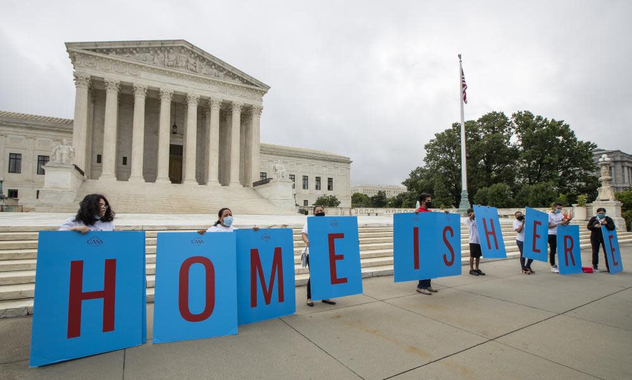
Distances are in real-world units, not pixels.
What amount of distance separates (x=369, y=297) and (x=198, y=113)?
3630 centimetres

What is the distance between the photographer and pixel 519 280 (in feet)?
25.0

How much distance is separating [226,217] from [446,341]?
140 inches

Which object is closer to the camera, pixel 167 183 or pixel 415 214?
pixel 415 214

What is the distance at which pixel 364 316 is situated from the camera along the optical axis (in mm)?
4895

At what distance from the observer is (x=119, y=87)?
29.1 meters

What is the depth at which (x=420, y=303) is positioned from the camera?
5.62 metres

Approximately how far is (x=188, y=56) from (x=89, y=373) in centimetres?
3477

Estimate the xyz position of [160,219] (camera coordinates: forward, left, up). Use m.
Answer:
(13.98, 7.01, -1.33)

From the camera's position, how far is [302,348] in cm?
374

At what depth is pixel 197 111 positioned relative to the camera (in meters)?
36.9

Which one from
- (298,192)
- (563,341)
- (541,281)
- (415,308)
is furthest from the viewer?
(298,192)

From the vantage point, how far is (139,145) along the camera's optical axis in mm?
29484

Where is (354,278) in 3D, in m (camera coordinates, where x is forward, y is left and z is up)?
(5.69, -0.71, -1.63)

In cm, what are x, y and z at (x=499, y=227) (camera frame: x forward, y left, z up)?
(905, -535, -108)

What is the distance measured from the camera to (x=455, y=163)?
45375 millimetres

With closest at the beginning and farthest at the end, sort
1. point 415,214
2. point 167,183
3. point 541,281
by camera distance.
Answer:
point 415,214 → point 541,281 → point 167,183

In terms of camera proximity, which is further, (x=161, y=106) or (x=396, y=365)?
(x=161, y=106)

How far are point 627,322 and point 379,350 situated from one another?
4.16 metres

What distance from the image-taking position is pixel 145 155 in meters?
34.7

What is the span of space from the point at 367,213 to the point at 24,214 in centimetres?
2497

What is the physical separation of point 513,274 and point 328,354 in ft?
23.1

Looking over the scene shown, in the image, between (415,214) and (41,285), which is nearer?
(41,285)
